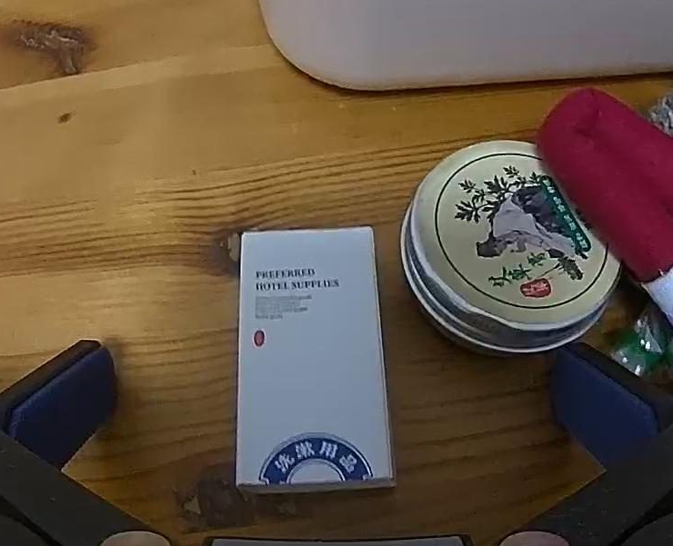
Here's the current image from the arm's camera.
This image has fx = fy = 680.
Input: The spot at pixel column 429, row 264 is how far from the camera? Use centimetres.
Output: 14.5
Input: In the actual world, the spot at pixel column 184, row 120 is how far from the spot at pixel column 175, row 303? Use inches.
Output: 2.4
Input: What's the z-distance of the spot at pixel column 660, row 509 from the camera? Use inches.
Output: 2.8
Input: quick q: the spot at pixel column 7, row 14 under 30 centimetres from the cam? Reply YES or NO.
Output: YES.
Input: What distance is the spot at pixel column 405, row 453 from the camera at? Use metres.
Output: 0.149
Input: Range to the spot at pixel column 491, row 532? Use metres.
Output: 0.139
